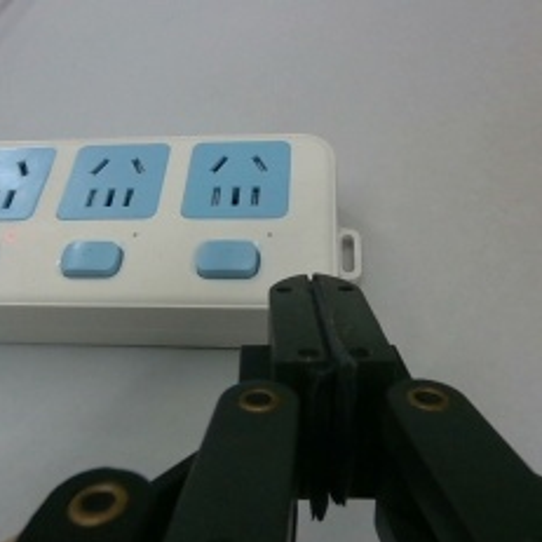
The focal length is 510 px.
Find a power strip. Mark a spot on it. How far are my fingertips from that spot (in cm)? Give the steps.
Where the fingertips would meet: at (313, 315), depth ≈ 11.4 cm
Power strip: at (102, 240), depth ≈ 16.0 cm
Ahead = object depth - fingertip depth = 16.0 - 11.4 = 4.6 cm
Right of the fingertips ≈ -6.2 cm
Down from the fingertips ≈ -2.1 cm
Total distance = sqrt(ahead^2 + right^2 + down^2) = sqrt(4.6^2 + (-6.2)^2 + (-2.1)^2) = 8.0 cm
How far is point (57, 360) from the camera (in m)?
0.173
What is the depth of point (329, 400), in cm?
7.9
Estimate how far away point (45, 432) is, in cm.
15.9
